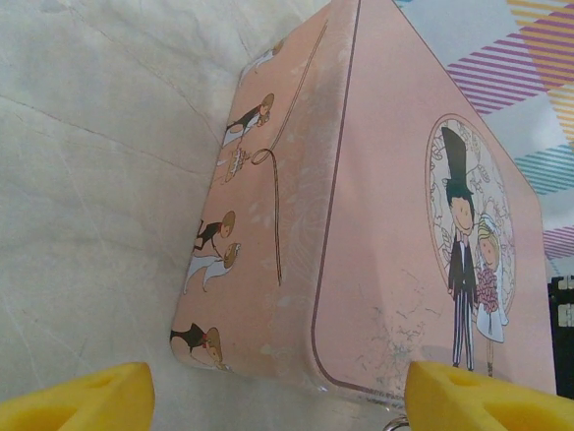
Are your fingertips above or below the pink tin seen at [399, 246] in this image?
In the image, the fingertips are below the pink tin seen at [399, 246].
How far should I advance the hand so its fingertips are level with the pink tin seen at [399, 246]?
6.4 centimetres along the approach axis.
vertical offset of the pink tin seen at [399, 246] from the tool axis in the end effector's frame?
Roughly 0.4 centimetres up.
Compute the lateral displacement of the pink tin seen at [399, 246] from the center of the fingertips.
Approximately 4.7 centimetres right.
